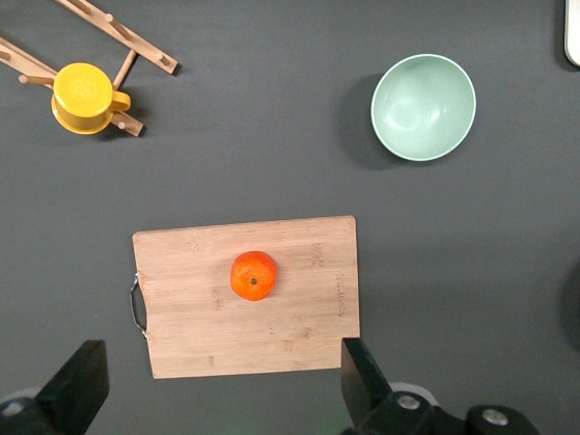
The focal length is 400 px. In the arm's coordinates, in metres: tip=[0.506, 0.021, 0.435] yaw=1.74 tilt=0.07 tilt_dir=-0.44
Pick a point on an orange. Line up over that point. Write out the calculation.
Orange: pixel (254, 274)
Spot straight below the gripper: (256, 211)
Offset right in the image ≈ -0.003 m
Offset up in the image ≈ -0.078 m
Image right, in the arm's axes = (cos(yaw), sin(yaw)) = (cos(1.74), sin(1.74)) = (-0.168, 0.986)
Image up, in the arm's axes = (-sin(yaw), cos(yaw)) = (-0.986, -0.168)
Move = offset right × image right + offset up × image up = -0.003 × (-0.168, 0.986) + (-0.078) × (-0.986, -0.168) = (0.077, 0.010) m
New position = tip + move = (0.506, 0.021) + (0.077, 0.010) = (0.583, 0.031) m
Distance to move = √(0.077² + 0.010²) = 0.078 m
Lined up before moving (within 0.02 m)? 0.078 ≥ 0.02, so no
